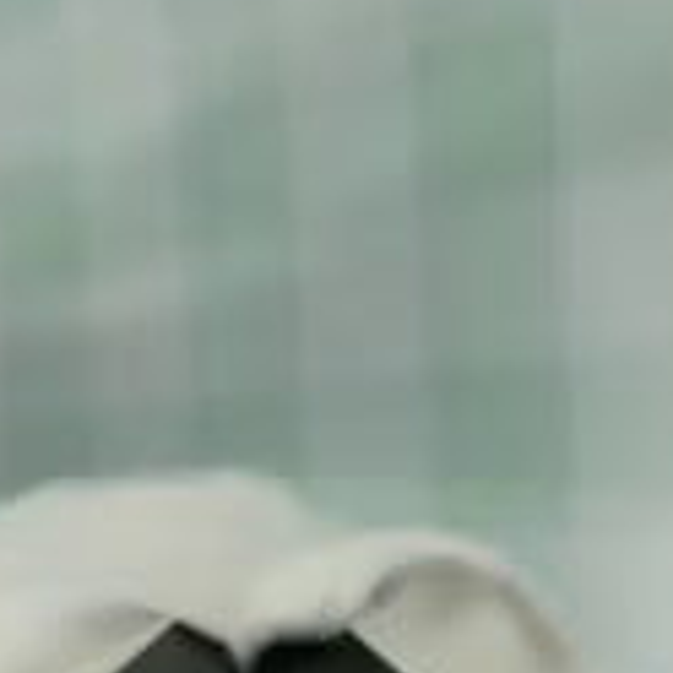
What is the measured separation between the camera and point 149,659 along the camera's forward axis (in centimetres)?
15.7

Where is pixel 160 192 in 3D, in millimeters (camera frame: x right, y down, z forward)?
(-53, -43, 370)

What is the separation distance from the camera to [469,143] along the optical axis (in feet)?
1.054

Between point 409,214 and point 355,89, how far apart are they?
0.037 meters

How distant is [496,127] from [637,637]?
13.1 cm

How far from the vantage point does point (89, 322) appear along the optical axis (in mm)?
388

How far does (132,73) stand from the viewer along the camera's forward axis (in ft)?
1.220

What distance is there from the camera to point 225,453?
0.366 meters

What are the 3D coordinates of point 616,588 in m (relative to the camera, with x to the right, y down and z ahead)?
(0.069, 0.062, 0.312)

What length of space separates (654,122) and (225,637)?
0.597ft

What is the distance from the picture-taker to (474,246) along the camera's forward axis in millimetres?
324

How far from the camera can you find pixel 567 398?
315mm

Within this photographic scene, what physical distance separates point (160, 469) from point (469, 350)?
10.8 cm

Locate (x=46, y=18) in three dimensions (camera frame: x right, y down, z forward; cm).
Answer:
(-9.1, -10.0, 38.7)

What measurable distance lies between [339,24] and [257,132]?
1.50 inches

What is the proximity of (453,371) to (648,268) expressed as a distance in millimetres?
57

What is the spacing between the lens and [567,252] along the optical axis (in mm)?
312

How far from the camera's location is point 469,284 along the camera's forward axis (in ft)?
1.067
